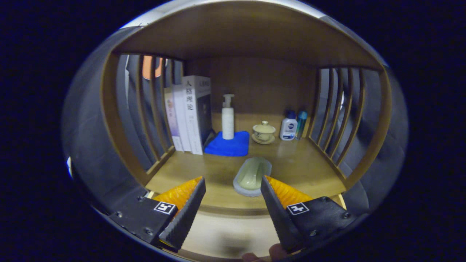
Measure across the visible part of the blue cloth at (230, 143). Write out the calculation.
Physical span ≈ 12.8 cm
Opposite edges: (209, 143), (248, 143)
Apparent span = 248 - 209 = 39 px
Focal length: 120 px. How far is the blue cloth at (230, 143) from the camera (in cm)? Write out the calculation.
Depth = focal length × physical span / apparent span = 120 × 12.8 / 39 = 39.4 cm
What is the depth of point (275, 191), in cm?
10.5
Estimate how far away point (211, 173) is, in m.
0.271
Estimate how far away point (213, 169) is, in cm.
28.4
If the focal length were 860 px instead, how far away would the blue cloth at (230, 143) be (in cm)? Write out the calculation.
Depth = focal length × physical span / apparent span = 860 × 12.8 / 39 = 282.3 cm
